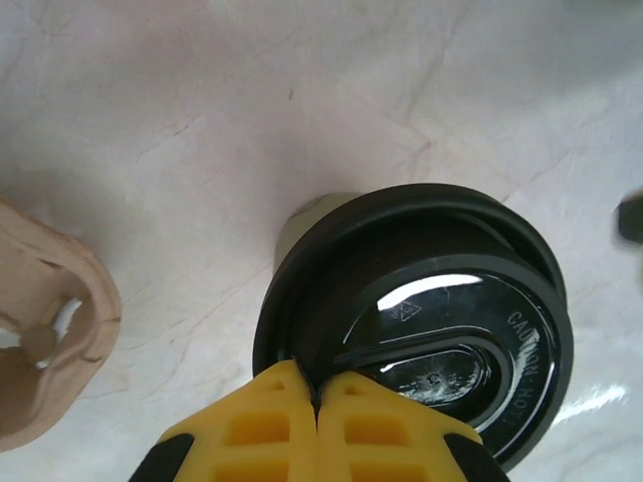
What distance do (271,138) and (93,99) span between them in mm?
85

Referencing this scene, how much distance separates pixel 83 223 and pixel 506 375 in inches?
7.66

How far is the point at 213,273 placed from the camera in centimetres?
20.8

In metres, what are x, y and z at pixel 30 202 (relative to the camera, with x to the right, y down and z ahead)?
(-0.139, -0.019, 0.190)

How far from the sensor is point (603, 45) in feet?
0.682

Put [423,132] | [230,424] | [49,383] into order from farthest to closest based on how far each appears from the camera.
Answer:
[423,132] > [49,383] > [230,424]

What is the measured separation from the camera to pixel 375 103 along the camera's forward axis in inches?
7.88

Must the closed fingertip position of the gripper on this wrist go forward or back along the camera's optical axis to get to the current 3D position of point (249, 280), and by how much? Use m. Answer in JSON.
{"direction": "forward", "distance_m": 0.118}

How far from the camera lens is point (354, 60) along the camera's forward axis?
195 millimetres

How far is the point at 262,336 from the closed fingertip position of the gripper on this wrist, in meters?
0.019

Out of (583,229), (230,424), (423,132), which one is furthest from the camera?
(583,229)

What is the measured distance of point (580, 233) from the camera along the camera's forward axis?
0.228m

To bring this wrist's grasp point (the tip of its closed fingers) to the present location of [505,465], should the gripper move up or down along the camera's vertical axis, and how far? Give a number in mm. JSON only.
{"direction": "down", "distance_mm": 24}

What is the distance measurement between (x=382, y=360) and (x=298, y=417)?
0.088 feet

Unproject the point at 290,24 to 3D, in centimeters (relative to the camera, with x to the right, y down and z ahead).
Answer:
(-1.2, -10.5, 18.8)

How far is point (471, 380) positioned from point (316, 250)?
0.165 feet

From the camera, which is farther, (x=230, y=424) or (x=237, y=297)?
(x=237, y=297)

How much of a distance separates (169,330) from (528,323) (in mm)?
178

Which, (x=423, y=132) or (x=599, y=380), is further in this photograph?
(x=599, y=380)

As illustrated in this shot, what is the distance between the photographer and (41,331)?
0.201 metres

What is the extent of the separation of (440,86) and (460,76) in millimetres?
12

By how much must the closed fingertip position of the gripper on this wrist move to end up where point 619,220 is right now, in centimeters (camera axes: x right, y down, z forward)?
(9.7, -4.2, 3.3)

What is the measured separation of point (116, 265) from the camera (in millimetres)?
201

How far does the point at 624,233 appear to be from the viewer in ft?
0.412

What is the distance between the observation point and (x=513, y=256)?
87 millimetres

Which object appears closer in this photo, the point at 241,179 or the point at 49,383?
the point at 49,383

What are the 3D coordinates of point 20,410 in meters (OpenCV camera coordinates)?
(-0.129, 0.073, 0.170)
